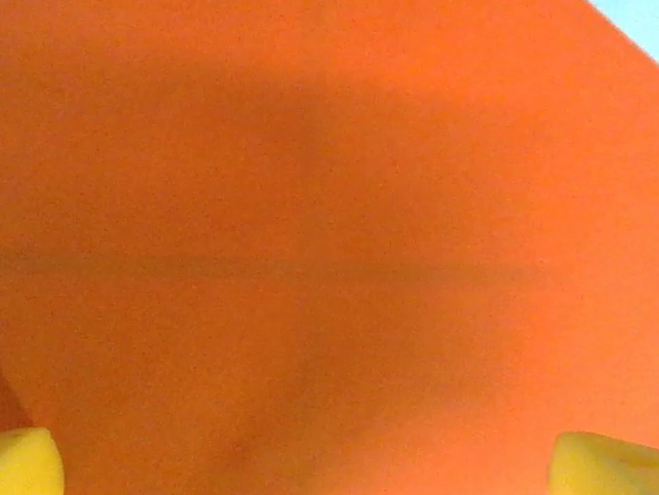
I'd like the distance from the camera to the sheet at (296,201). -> The depth of the sheet at (296,201) is 10.8 centimeters.
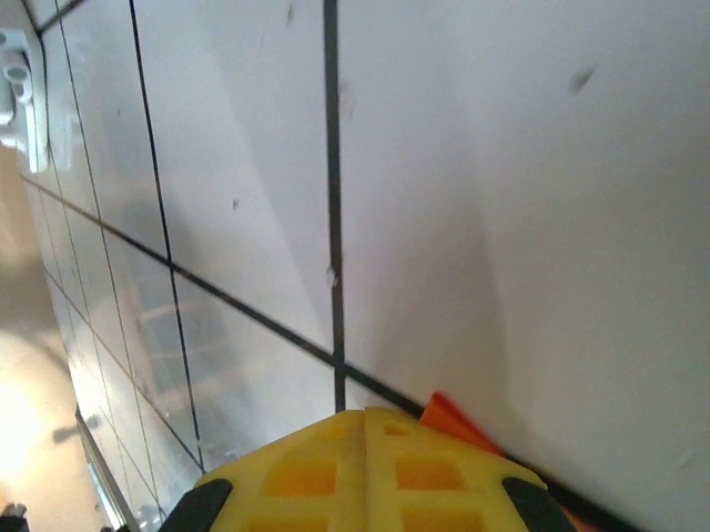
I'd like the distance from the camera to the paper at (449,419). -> The depth of the paper at (449,419) is 7.7 centimeters.
